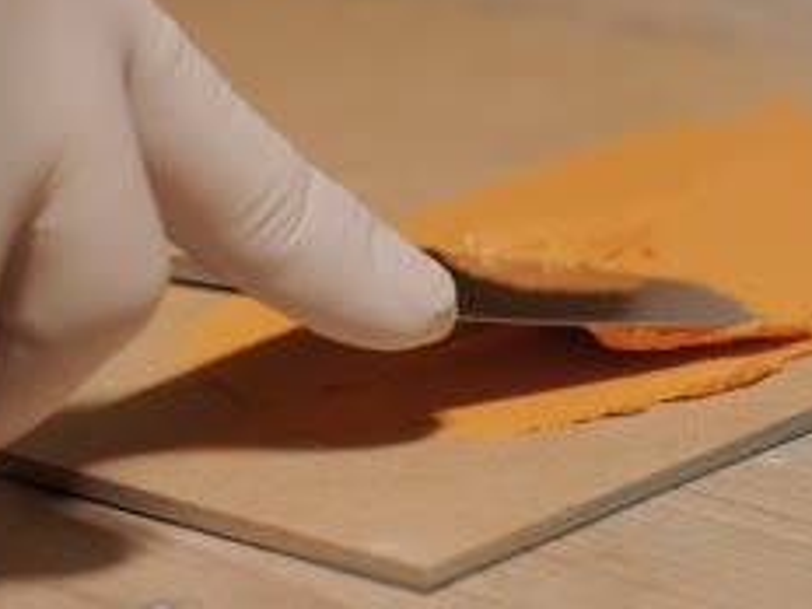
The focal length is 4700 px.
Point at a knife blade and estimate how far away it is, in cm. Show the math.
Location: (554, 302)
Opposite edges: (169, 267), (743, 316)
Size in pixels = √((743 − 169)² + (316 − 267)²) = 576 px
Actual size ≈ 9.5 cm
Distance = focal length × actual size ÷ size in pixels = 4700 × 9.5 ÷ 576 = 77.5 cm
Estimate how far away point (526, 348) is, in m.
0.783
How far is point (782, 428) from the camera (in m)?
0.759
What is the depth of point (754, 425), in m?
0.757
